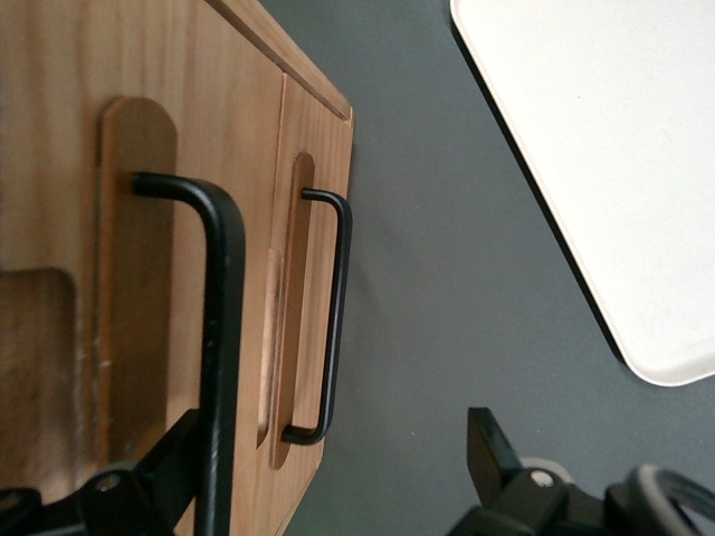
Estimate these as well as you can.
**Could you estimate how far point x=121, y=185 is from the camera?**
12.4 cm

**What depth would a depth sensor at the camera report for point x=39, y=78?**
9.9 cm

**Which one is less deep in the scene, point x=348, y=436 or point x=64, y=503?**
point x=64, y=503

